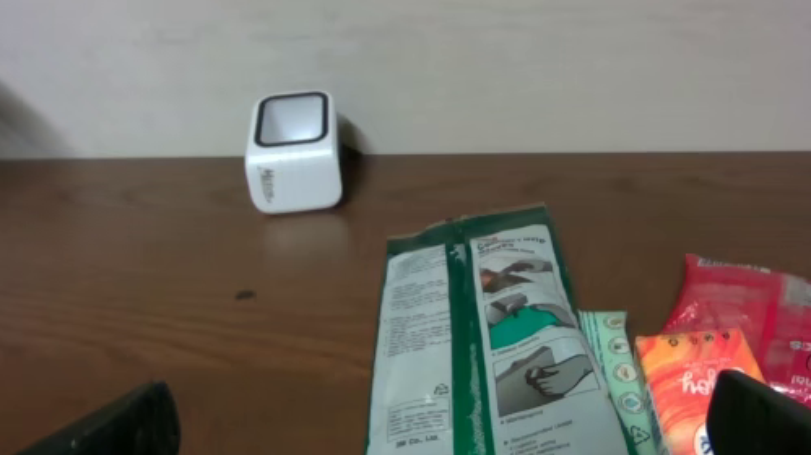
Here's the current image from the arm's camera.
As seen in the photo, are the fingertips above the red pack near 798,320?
no
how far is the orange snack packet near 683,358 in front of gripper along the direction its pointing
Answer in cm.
13.7
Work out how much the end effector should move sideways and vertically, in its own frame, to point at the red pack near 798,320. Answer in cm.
20.2 to the right, then 9.5 down
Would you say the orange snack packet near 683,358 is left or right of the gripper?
right
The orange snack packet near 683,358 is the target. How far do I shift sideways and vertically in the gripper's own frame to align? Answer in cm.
12.1 to the right, then 9.1 down
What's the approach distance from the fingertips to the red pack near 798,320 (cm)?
17.4
